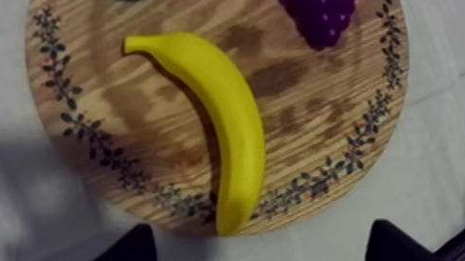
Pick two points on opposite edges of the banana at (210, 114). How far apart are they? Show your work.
Physical size: about 13.7 cm
Edges: (168, 33), (256, 204)
Apparent size = sqrt((256 - 168)^2 + (204 - 33)^2) = 192 px
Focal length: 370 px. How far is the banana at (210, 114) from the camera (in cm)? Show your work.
Depth = focal length * physical size / apparent size = 370 * 13.7 / 192 = 26.4 cm
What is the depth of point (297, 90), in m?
0.300
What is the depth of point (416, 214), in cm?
34.5
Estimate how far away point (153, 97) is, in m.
0.267
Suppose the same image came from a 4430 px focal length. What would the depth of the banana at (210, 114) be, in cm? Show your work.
Depth = focal length * physical size / apparent size = 4430 * 13.7 / 192 = 316.1 cm
